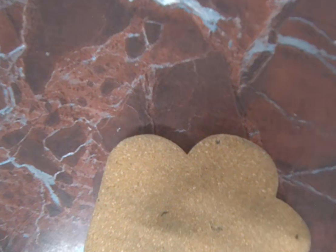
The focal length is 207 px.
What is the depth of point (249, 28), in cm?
10.8
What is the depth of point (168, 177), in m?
0.114
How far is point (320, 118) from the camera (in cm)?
11.2
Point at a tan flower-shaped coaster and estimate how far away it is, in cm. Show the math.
Pixel: (196, 217)
Opposite edges: (87, 235), (309, 235)
Apparent size = 309 - 87 = 222 px
Actual size ≈ 12.5 cm
Depth = focal length · actual size / apparent size = 207 · 12.5 / 222 = 11.7 cm
